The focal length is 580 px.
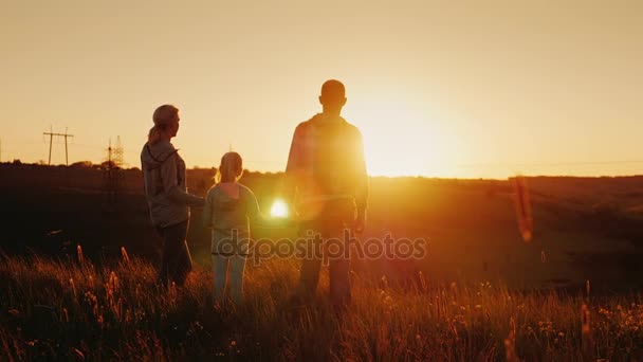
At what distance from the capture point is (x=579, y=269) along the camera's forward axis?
41.5 metres

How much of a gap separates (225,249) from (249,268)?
2.27 m

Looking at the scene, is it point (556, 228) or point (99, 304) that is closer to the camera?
point (99, 304)

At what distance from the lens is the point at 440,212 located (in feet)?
229

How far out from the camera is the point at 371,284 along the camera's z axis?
6535 millimetres

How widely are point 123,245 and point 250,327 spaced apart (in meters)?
38.1

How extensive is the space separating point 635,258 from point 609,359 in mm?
49409

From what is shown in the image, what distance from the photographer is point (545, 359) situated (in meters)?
3.79

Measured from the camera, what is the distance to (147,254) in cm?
3728

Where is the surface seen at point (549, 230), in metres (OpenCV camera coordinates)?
(24.67, 5.32, 63.19)

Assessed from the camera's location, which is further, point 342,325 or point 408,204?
point 408,204

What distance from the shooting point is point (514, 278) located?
35.7 meters

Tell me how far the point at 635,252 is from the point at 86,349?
54.4 metres

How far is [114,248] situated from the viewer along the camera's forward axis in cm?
3816

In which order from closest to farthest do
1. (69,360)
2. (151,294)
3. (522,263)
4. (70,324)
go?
(69,360) → (70,324) → (151,294) → (522,263)

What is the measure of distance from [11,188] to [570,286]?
62.8 metres

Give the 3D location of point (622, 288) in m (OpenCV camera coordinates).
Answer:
(16.95, 6.05, 32.88)

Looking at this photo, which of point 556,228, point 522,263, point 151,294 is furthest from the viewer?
point 556,228

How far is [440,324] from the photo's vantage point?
4598mm

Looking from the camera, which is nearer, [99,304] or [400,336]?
[400,336]

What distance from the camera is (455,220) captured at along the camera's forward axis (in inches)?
2603

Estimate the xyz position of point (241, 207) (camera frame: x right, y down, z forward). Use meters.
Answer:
(-0.81, 0.27, 5.89)

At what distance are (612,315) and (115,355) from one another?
4.32 metres
